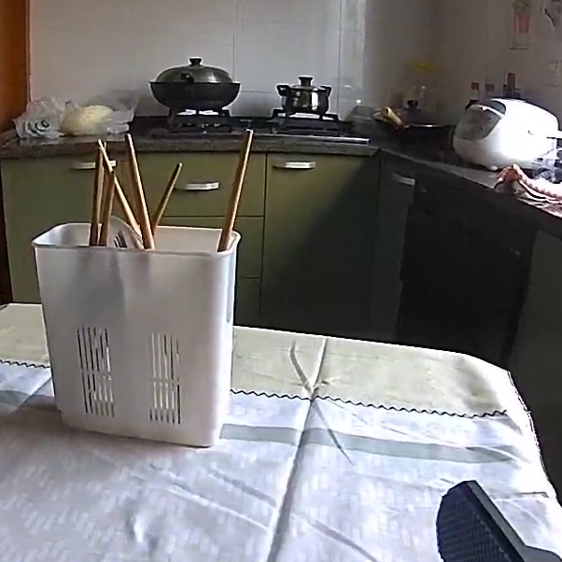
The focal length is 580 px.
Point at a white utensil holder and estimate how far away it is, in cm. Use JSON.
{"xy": [136, 323], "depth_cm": 40.0}
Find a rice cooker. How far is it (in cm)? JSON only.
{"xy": [499, 133], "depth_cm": 136.7}
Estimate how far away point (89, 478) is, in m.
0.401
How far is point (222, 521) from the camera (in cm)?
36.3
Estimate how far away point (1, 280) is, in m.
1.866
